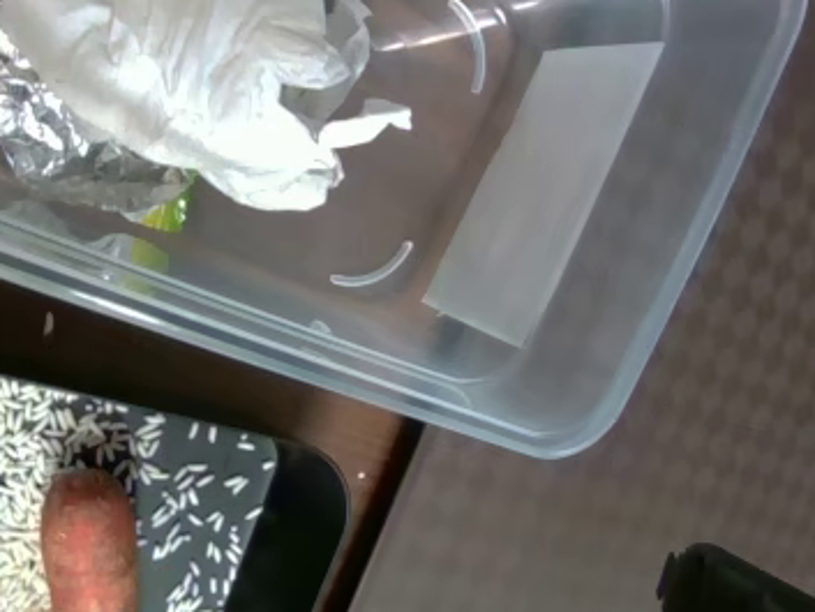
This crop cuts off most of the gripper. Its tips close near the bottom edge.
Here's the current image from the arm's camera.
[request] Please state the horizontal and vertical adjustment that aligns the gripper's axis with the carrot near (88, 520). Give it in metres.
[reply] 0.065 left, then 0.071 down
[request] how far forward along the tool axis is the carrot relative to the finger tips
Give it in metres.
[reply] 0.094
